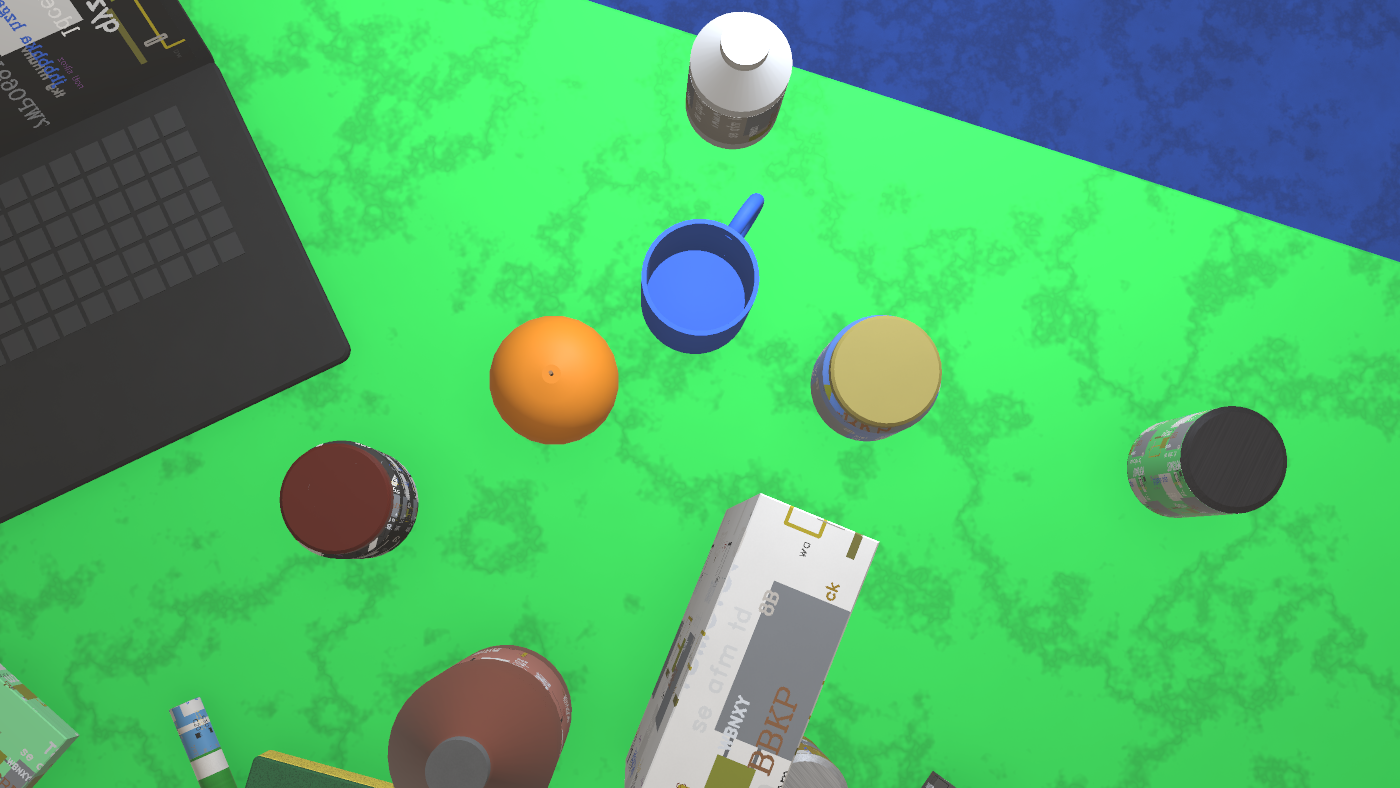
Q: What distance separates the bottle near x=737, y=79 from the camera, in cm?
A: Approx. 104.7 cm
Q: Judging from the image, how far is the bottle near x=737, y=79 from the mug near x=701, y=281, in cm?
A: Approx. 15.9 cm
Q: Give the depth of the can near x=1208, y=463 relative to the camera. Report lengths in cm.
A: Approx. 103.4 cm
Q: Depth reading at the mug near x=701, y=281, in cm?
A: Approx. 115.2 cm
